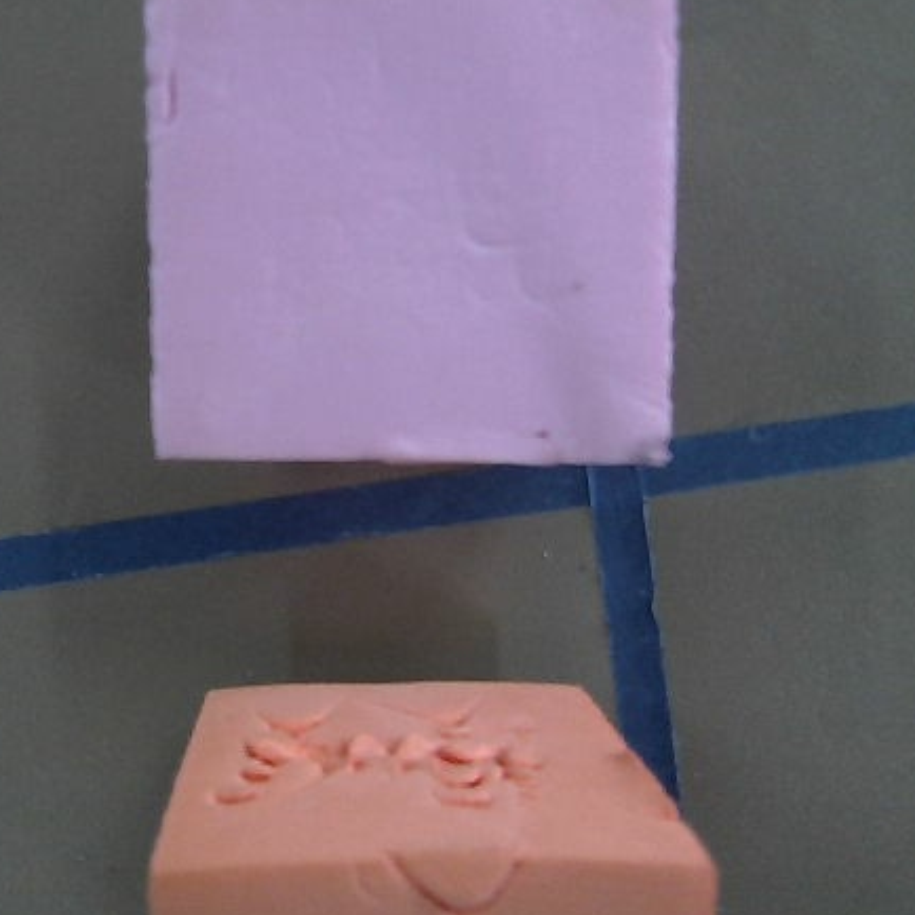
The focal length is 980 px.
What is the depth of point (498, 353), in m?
0.117
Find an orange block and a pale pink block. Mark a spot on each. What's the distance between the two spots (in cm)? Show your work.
Orange block: pixel (424, 823), depth: about 11.3 cm
Pale pink block: pixel (407, 201), depth: about 11.6 cm
Gap in the image plane: about 7.2 cm
Depth gap = 11.6 - 11.3 = 0.3 cm
Total distance = sqrt(gap in the image plane^2 + depth gap^2) = sqrt(7.2^2 + 0.3^2) = 7.2 cm
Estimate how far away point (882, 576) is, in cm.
17.9
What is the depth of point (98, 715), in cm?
18.0
